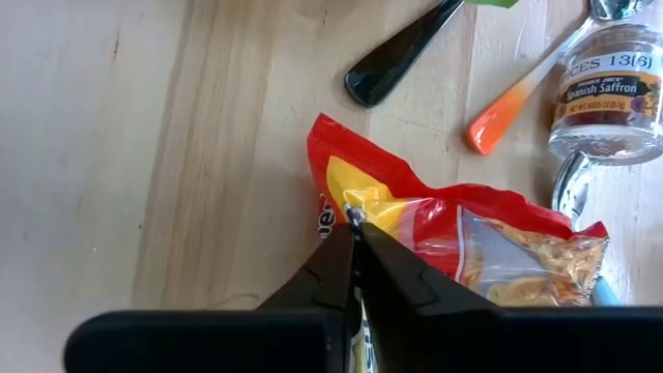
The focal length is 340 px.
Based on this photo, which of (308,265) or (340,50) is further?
(340,50)

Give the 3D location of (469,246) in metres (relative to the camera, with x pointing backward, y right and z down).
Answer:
(-0.118, 0.049, 0.021)

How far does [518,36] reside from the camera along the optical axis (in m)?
0.168

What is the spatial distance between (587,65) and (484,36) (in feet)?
0.154

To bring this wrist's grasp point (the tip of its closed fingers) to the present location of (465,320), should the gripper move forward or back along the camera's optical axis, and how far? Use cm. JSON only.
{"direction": "back", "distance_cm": 6.5}

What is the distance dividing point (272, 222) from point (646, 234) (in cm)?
21.0

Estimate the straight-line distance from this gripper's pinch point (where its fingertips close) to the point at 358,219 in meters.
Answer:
0.008

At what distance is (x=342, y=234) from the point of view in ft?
0.317

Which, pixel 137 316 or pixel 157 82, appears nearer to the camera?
pixel 137 316

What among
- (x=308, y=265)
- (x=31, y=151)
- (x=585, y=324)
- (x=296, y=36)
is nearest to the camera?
(x=585, y=324)

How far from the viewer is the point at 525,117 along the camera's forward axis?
0.167 m

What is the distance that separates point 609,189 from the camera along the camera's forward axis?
18.2cm

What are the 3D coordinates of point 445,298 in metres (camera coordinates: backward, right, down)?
(-0.063, 0.022, 0.021)

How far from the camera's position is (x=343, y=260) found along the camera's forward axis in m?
0.080

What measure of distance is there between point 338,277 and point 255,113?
3.07 inches

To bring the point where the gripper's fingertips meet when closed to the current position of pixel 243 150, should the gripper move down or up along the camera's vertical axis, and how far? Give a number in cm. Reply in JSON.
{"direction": "up", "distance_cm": 3.1}

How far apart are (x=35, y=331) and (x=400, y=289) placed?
0.112 metres

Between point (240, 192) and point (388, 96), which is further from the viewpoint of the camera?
point (388, 96)

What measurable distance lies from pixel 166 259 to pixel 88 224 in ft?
0.086

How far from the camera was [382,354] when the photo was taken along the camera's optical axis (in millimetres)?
87

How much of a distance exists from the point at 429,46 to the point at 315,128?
70 mm

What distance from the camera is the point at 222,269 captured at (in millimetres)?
120

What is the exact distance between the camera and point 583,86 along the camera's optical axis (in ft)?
0.493

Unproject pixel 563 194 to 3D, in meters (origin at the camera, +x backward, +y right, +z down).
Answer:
(-0.157, 0.109, 0.004)

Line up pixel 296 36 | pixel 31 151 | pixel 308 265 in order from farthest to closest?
pixel 296 36 > pixel 31 151 > pixel 308 265

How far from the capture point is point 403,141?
0.145 meters

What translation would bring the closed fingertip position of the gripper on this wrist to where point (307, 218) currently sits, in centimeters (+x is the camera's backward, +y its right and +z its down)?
(-2.1, -1.9, -0.6)
